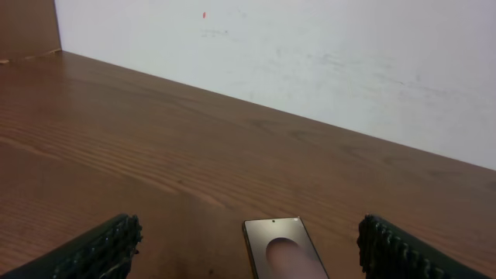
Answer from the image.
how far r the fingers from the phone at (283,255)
around 7.9 inches
